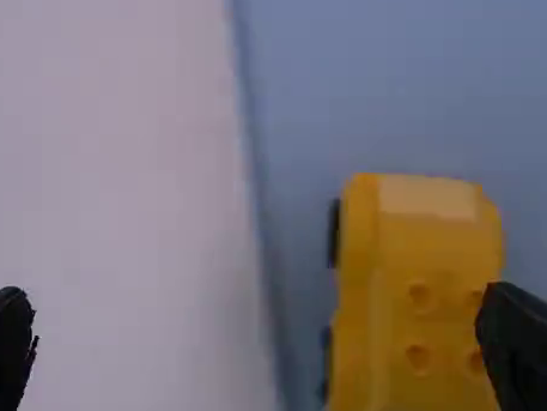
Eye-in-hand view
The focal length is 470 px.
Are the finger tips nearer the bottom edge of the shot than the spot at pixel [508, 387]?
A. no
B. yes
A. no
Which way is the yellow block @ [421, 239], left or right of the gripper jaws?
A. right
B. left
A. right
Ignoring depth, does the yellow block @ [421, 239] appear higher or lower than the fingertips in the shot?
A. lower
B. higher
B. higher
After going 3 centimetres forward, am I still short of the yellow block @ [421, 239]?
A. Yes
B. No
A. Yes
